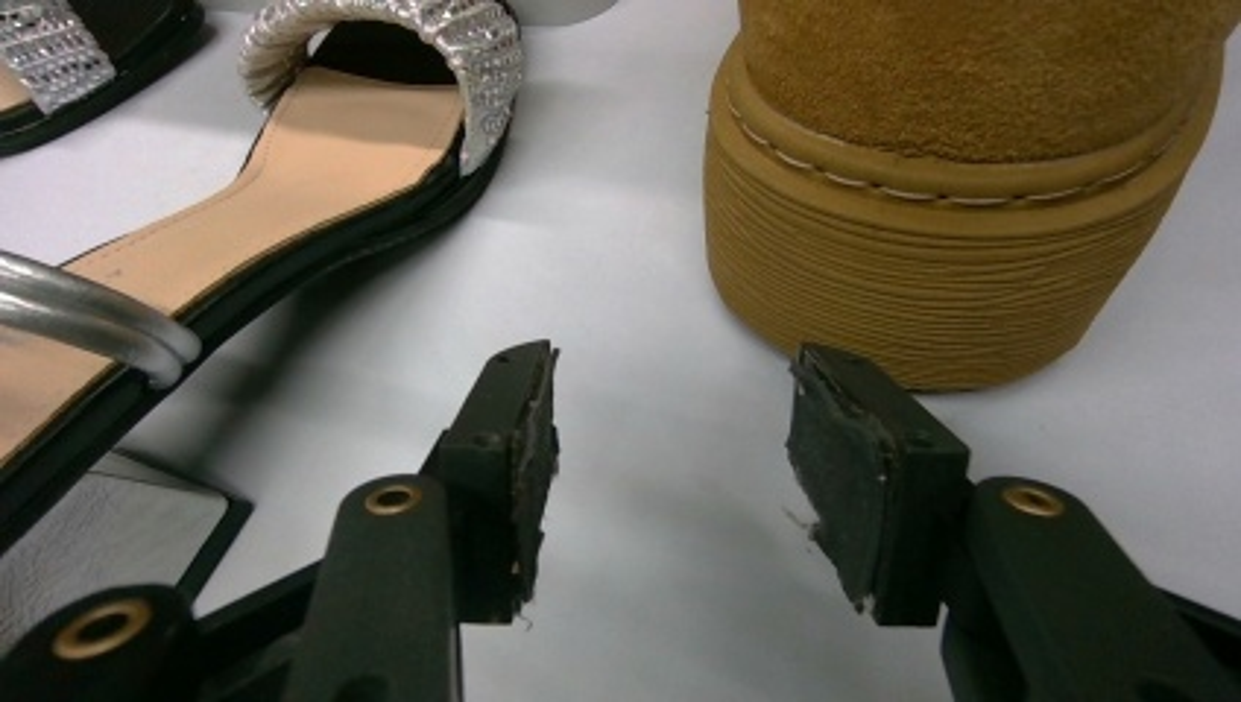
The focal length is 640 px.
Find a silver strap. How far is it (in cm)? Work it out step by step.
Position in the image: (57, 305)
Edges: (82, 347), (106, 287)
Apparent size = √((106 − 82)² + (347 − 287)²) = 65 px
Actual size ≈ 1.0 cm
Distance from the camera = focal length × actual size ÷ apparent size = 640 × 1.0 ÷ 65 = 9.8 cm
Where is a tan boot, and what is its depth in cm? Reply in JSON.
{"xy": [955, 138], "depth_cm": 9.2}
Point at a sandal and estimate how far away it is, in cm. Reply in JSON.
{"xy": [373, 159], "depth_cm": 17.9}
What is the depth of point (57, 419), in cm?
10.5
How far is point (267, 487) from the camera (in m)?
0.145
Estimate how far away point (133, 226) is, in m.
0.213
